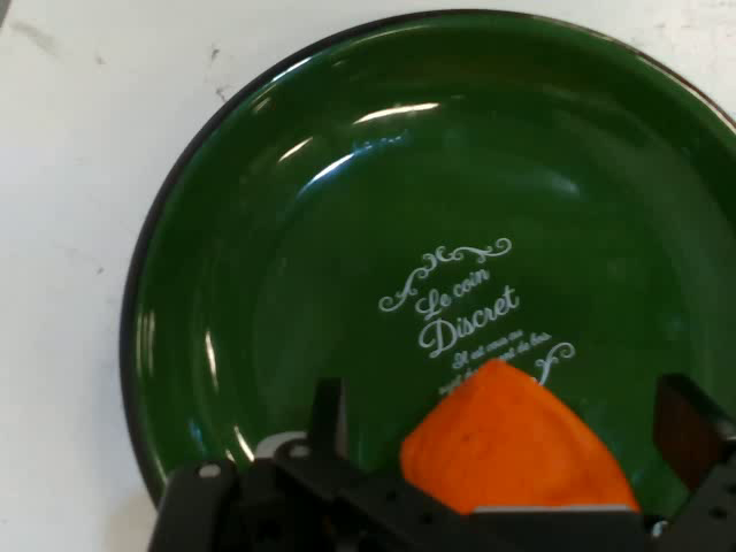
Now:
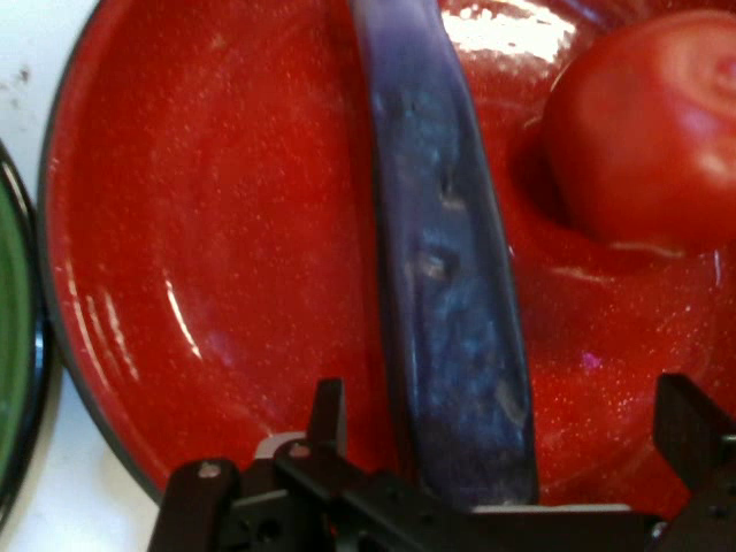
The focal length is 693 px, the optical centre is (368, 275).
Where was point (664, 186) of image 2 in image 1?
out of view
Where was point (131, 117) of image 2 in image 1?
out of view
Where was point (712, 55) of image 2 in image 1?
out of view
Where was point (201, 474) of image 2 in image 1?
on the gripper
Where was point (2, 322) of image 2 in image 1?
out of view
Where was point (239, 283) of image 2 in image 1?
out of view
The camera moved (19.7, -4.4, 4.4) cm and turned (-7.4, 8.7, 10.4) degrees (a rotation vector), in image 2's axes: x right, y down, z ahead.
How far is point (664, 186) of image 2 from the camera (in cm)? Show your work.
In image 1: out of view, so can't triangulate
Estimated depth: about 19.4 cm
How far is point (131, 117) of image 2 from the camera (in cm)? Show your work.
In image 1: out of view, so can't triangulate
Estimated depth: about 21.3 cm
